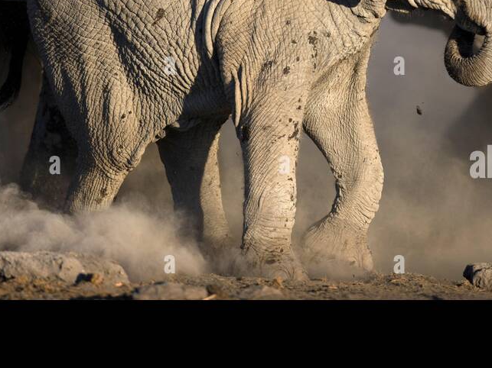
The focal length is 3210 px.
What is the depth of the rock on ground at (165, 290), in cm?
968.0
